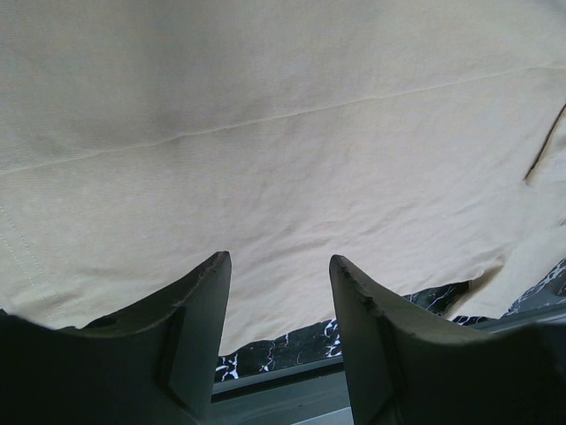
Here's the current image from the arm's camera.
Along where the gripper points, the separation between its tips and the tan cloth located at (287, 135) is 7.9 cm.
